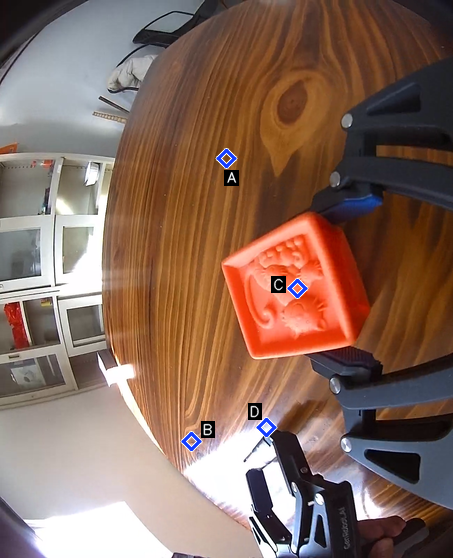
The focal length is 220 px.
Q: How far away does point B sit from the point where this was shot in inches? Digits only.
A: 10.2
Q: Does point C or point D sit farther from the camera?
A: point D
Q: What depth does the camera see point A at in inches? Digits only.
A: 6.3
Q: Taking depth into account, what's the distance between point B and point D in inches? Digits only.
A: 7.0
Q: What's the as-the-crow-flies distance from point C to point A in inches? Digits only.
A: 5.4
